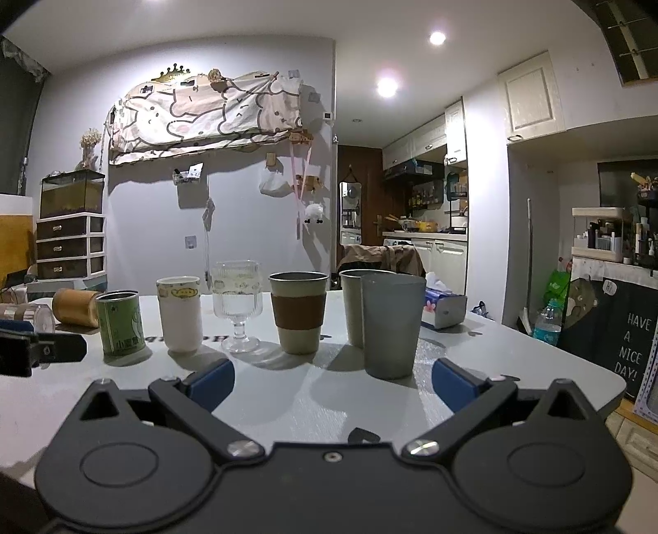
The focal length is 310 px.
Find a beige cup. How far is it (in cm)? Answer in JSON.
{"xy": [298, 293], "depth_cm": 37.2}
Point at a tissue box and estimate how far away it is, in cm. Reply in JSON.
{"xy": [444, 310], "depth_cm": 48.3}
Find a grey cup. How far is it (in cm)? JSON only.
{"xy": [394, 301], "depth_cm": 30.5}
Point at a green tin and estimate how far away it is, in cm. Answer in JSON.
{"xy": [119, 318], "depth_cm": 33.7}
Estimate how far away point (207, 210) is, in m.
1.24
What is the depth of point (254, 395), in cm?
28.4
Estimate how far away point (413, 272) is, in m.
1.44
